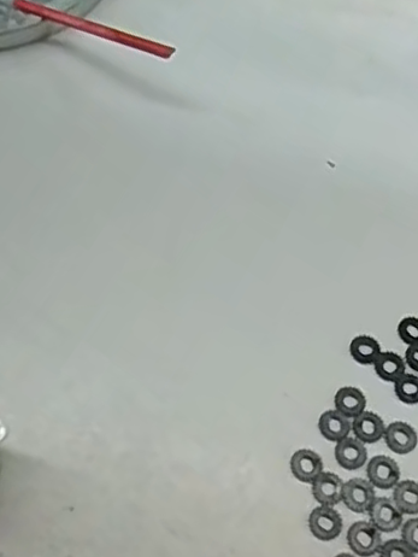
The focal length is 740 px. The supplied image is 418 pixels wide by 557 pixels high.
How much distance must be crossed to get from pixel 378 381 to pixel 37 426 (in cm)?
12.0

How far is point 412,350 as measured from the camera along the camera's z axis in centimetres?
27.0

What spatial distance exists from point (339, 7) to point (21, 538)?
25.7 cm

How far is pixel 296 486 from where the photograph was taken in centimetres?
25.0

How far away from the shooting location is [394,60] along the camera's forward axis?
324mm

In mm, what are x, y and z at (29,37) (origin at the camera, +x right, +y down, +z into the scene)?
(-79, -106, 322)

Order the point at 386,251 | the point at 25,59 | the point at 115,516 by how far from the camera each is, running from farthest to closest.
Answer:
the point at 25,59 → the point at 386,251 → the point at 115,516

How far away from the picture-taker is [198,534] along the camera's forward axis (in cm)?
24.3

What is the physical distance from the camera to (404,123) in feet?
1.022

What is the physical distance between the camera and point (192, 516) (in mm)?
245

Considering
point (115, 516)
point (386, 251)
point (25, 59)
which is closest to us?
point (115, 516)

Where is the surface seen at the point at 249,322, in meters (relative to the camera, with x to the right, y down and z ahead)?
(0.015, 0.016, 0.273)

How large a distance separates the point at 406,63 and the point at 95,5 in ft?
0.460

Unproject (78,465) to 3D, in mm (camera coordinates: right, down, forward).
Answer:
(-44, 63, 250)

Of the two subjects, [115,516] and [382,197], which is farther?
[382,197]

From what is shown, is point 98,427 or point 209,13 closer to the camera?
point 98,427

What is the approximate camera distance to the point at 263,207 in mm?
290

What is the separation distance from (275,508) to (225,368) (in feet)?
0.165

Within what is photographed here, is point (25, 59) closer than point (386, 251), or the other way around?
point (386, 251)

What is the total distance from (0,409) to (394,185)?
0.175 m

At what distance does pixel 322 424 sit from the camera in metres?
0.258

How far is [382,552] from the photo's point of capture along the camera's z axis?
24.2cm

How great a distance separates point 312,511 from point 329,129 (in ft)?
0.498
